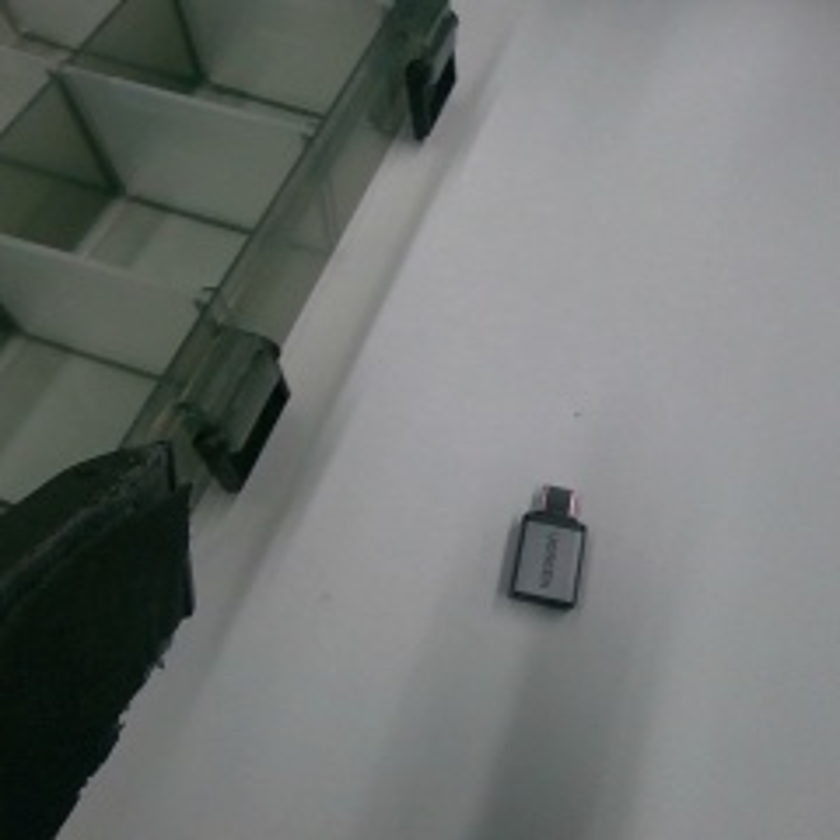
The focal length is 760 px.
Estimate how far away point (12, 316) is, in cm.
17.8
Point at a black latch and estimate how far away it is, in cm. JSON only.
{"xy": [432, 71], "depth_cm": 20.6}
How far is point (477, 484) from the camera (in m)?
0.18
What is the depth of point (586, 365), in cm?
19.6
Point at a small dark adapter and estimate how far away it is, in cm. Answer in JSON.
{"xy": [554, 533], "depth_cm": 16.7}
